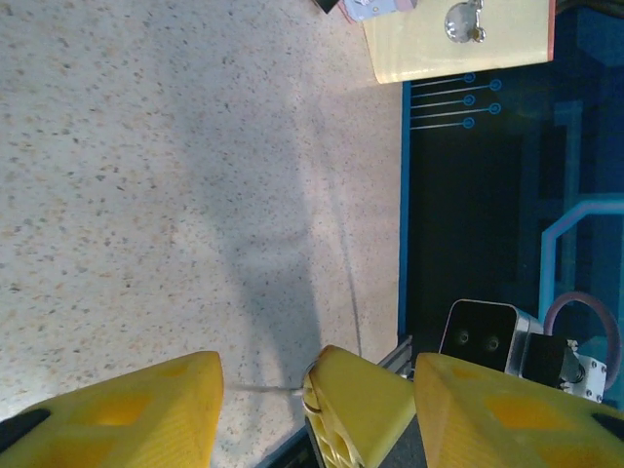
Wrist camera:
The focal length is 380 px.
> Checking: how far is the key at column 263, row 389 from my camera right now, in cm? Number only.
32.2
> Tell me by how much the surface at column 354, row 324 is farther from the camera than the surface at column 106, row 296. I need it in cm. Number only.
27.1
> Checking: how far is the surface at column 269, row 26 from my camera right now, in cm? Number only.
31.3
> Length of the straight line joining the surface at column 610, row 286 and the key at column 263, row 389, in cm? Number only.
50.9
